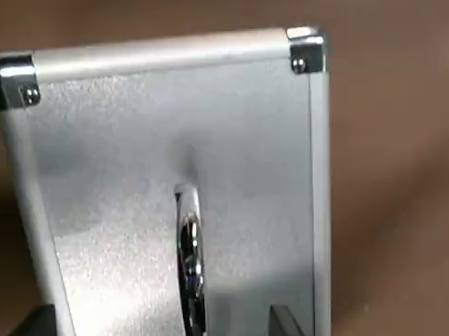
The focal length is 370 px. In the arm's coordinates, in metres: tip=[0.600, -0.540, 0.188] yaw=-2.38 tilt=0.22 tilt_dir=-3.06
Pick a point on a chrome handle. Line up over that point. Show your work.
Chrome handle: pixel (191, 285)
Going straight down, the gripper lands at: (158, 277)
Gap right in the picture ~ 0.013 m
Gap up in the picture ~ 0.007 m, ignoring height (the point only appears below the landing spot because of the viewpoint)
Picture right, in the arm's axes = (cos(yaw), sin(yaw)) = (cos(-2.38), sin(-2.38)) = (-0.724, -0.690)
Picture up, in the arm's axes = (-sin(yaw), cos(yaw)) = (0.690, -0.724)
Move = gap right * picture right + gap up * picture up = 0.013 * (-0.724, -0.690) + 0.007 * (0.690, -0.724) = (-0.005, -0.014) m
New position = tip + move = (0.600, -0.540) + (-0.005, -0.014) = (0.595, -0.554) m
Length of the move = sqrt((-0.005)**2 + (-0.014)**2) = 0.015 m
Lined up before moving (within 0.02 m)? 0.015 < 0.02, so yes
